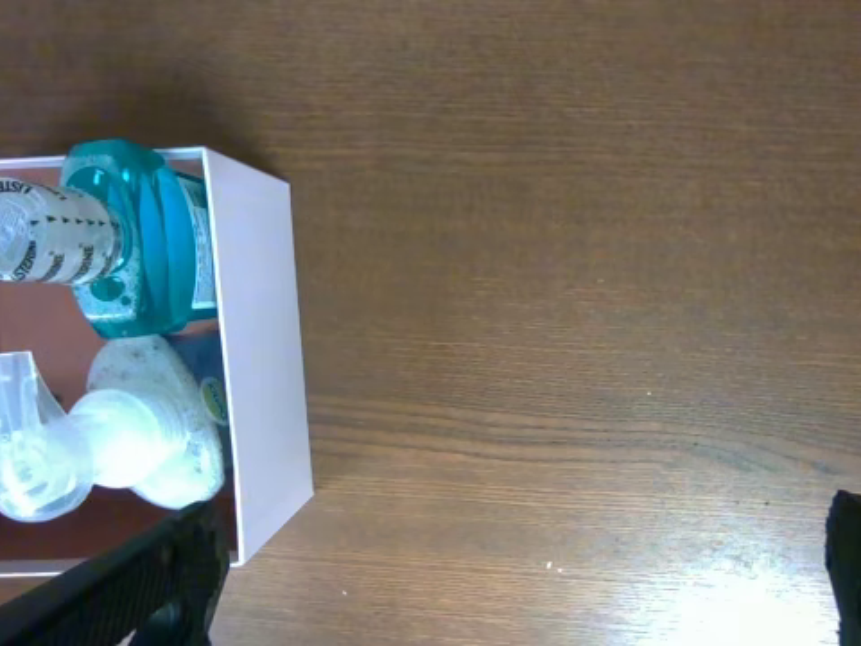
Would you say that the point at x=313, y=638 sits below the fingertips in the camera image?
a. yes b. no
a.

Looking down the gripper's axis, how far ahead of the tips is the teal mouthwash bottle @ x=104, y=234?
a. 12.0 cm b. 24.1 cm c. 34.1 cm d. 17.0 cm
a.

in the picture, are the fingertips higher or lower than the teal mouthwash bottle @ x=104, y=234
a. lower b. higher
a.

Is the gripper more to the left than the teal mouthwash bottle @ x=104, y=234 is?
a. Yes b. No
b.

